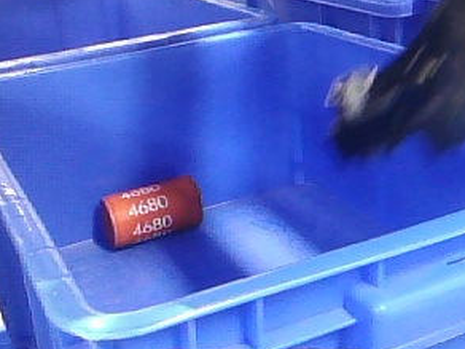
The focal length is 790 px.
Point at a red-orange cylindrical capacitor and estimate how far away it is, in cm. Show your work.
Location: (158, 209)
Edges: (104, 224), (199, 199)
Size in pixels = √((199 - 104)² + (224 - 199)²) = 98 px
Actual size ≈ 8.3 cm
Distance = focal length · actual size / size in pixels = 790 · 8.3 / 98 = 66.9 cm
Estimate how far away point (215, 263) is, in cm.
62.6
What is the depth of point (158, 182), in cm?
69.9
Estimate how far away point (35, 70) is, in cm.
63.7
